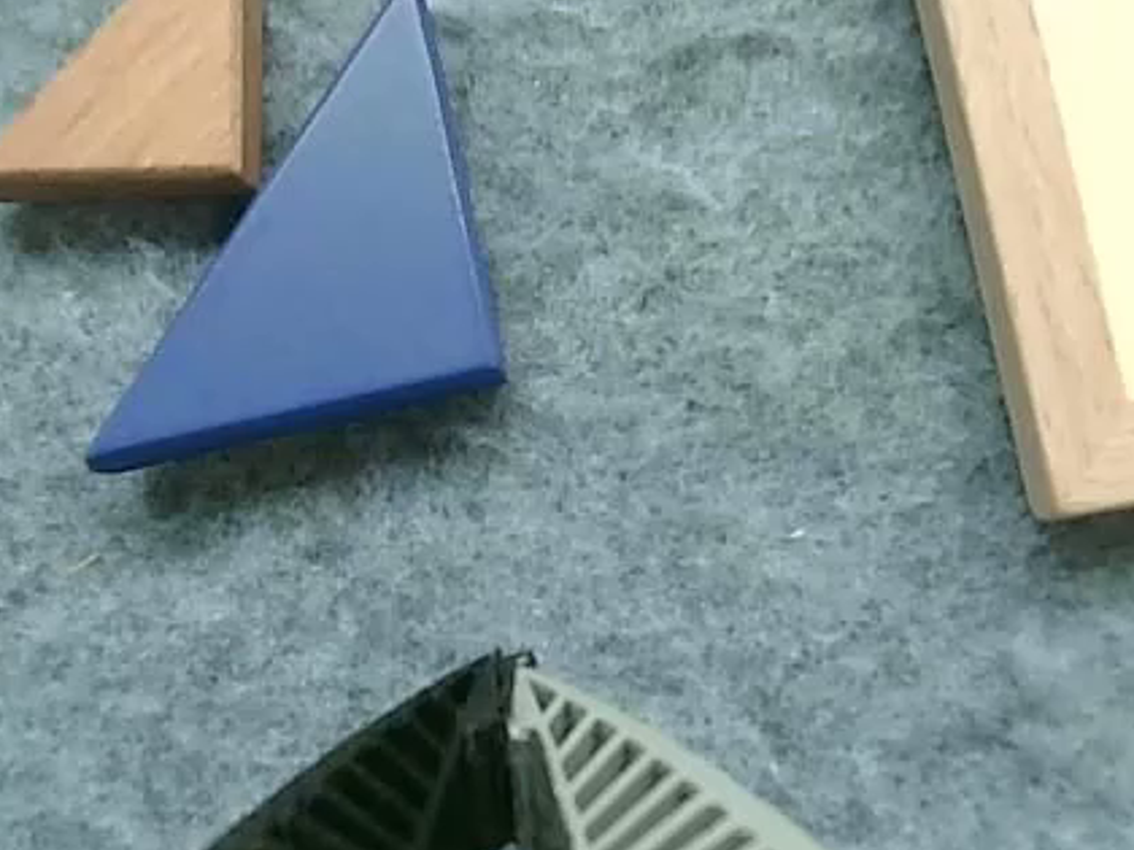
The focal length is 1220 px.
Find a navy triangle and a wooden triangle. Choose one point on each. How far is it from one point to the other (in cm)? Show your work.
Navy triangle: pixel (344, 271), depth ≈ 13.3 cm
Wooden triangle: pixel (157, 95), depth ≈ 13.7 cm
Offset across the image ≈ 3.0 cm
Depth offset = 13.7 - 13.3 = 0.4 cm
Distance = sqrt(offset across the image^2 + depth offset^2) = sqrt(3.0^2 + 0.4^2) = 3.0 cm
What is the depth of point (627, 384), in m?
0.139
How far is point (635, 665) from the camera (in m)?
0.136
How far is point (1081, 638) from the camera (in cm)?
13.1
